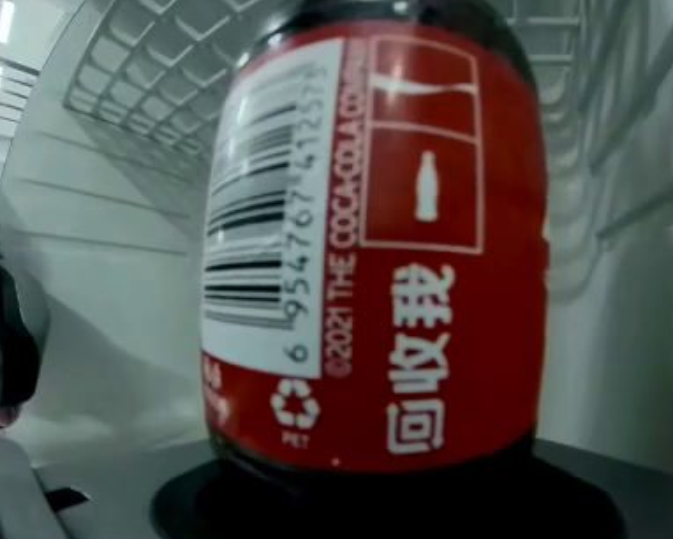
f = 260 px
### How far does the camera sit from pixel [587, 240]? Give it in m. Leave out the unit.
0.103

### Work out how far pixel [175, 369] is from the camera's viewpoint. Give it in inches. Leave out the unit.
10.0

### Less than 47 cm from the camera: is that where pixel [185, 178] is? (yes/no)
Yes

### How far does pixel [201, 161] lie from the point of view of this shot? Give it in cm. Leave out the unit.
28.5

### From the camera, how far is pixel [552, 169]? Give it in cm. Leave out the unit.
13.2

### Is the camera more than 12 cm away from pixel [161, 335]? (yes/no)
Yes

